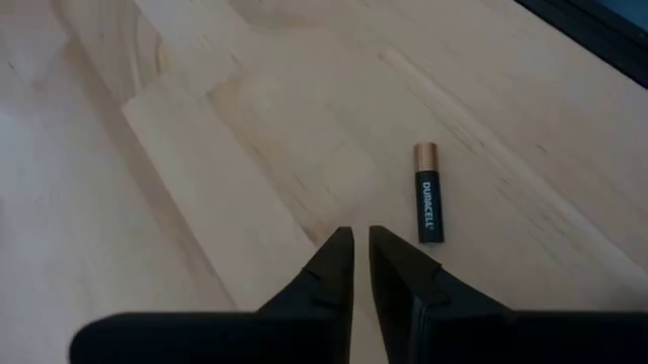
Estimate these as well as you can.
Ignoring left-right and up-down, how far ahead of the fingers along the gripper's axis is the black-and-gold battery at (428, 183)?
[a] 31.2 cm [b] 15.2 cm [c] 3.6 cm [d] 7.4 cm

[c]

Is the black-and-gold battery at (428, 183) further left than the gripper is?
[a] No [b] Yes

[a]

